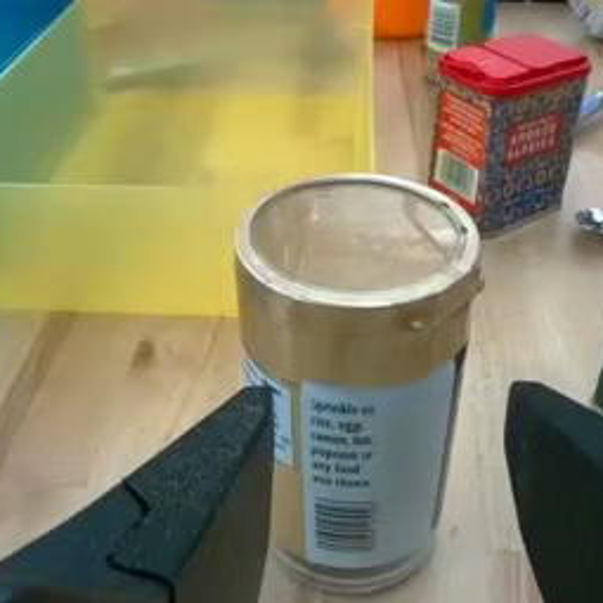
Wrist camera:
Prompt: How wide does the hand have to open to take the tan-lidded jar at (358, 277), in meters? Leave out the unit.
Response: 0.049

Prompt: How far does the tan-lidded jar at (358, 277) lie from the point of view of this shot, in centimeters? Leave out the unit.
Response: 17.2

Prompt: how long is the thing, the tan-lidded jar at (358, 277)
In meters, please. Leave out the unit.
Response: 0.122

